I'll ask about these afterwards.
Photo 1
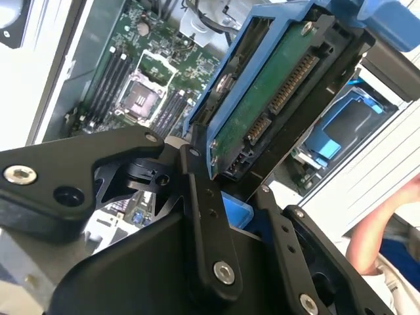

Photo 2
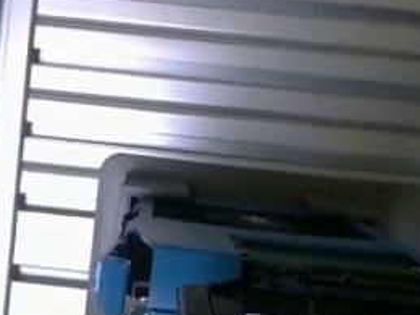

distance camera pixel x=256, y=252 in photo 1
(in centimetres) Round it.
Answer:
9
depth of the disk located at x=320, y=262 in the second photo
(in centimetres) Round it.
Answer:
21
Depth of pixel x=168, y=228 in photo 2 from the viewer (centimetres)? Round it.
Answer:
22
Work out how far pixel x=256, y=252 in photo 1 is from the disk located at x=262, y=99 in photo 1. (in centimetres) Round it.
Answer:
6
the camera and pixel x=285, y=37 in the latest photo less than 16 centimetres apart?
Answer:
no
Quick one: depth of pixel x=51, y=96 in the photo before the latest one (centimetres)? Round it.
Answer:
35
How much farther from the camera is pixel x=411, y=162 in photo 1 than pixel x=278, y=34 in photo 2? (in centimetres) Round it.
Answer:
25
